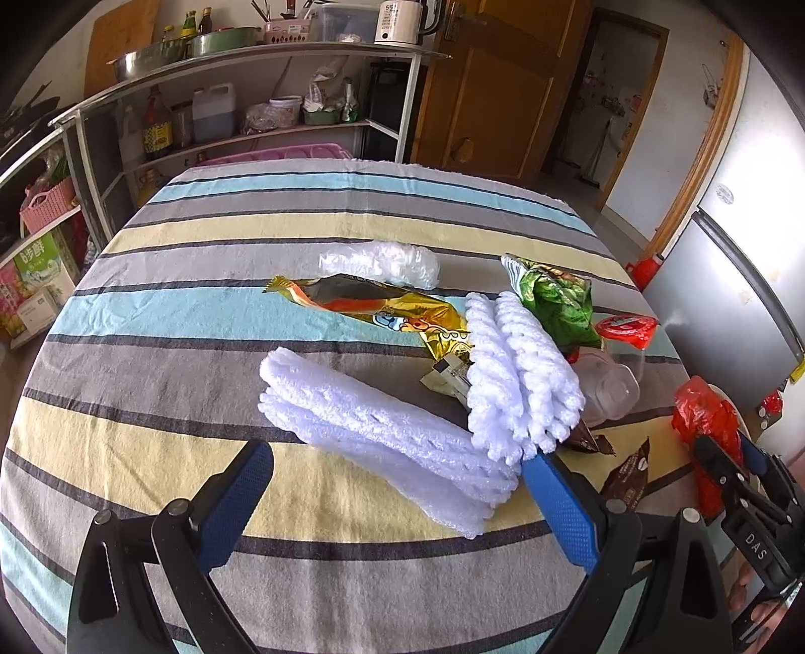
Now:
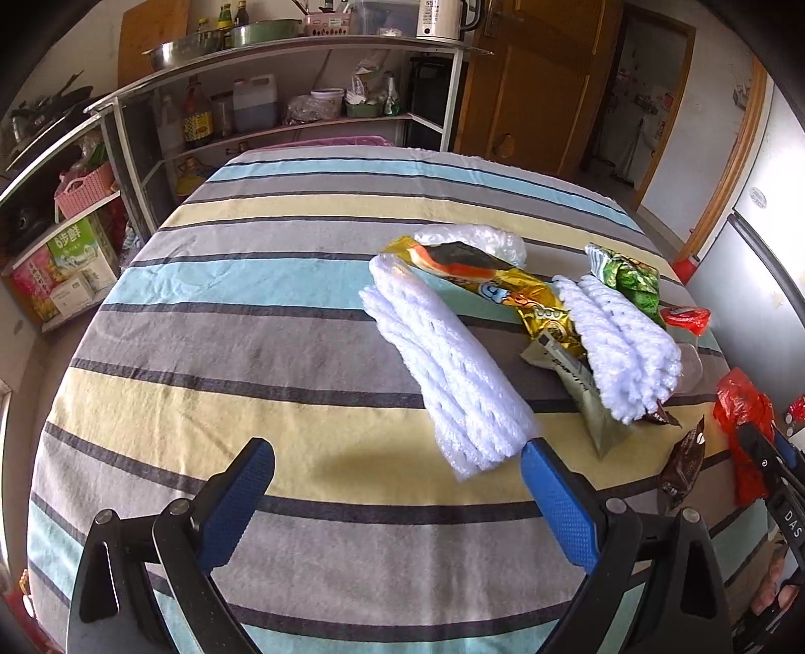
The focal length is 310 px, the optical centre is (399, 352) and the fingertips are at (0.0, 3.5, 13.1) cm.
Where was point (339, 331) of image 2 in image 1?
[236, 363]
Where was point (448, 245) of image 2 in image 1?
[333, 276]
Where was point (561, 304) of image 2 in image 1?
[466, 325]
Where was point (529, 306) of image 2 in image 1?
[430, 330]
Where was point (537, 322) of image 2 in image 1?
[443, 344]
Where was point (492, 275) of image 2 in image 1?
[380, 305]
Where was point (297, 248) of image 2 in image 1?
[211, 275]
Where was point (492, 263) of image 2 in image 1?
[383, 290]
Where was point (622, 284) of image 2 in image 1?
[543, 298]
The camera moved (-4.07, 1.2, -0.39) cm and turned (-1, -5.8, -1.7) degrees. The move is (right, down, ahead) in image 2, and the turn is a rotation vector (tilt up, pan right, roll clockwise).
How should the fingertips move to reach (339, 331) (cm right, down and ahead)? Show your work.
Same point in image 1: (236, 363)
Lens distortion: too large to triangulate
Depth ≈ 16.3 cm
Right of the camera = (x − centre x) × depth ÷ focal length = (339 − 399) × 16.3 ÷ 310 = -3.2 cm
Down from the camera = (y − centre y) × depth ÷ focal length = (331 − 352) × 16.3 ÷ 310 = -1.1 cm
Offset = (right, down, depth) − fingertips = (-3.2, -1.1, 16.3) − (0.0, 3.5, 13.1) = (-3.2, -4.6, 3.2) cm
Would closing now pinch that exact spot? no
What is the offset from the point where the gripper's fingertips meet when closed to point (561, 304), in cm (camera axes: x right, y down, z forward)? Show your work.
Same point in image 1: (466, 325)
Lens distortion: too large to triangulate
Depth ≈ 15.6 cm
Right of the camera ≈ 9.2 cm
Down from the camera ≈ -2.7 cm
Offset = (right, down, depth) − fingertips = (9.2, -2.7, 15.6) − (0.0, 3.5, 13.1) = (9.2, -6.2, 2.5) cm
Would closing now pinch that exact spot? no
